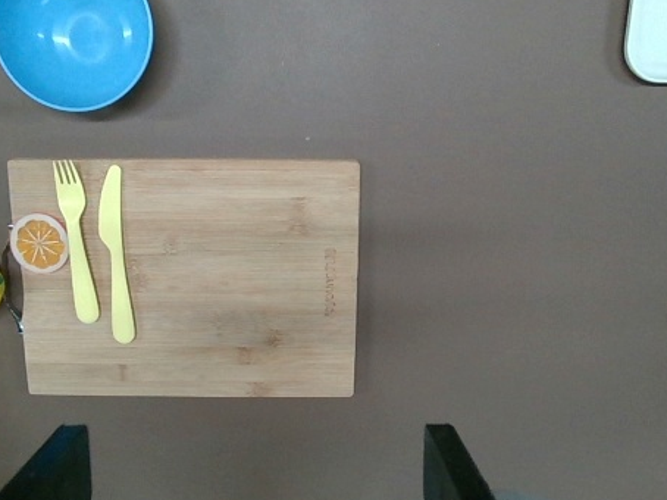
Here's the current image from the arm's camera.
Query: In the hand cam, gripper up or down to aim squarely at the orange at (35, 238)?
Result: up
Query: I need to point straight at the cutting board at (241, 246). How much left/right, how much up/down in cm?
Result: left: 4.0 centimeters and up: 0.6 centimeters
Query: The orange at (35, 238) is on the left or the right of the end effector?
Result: left
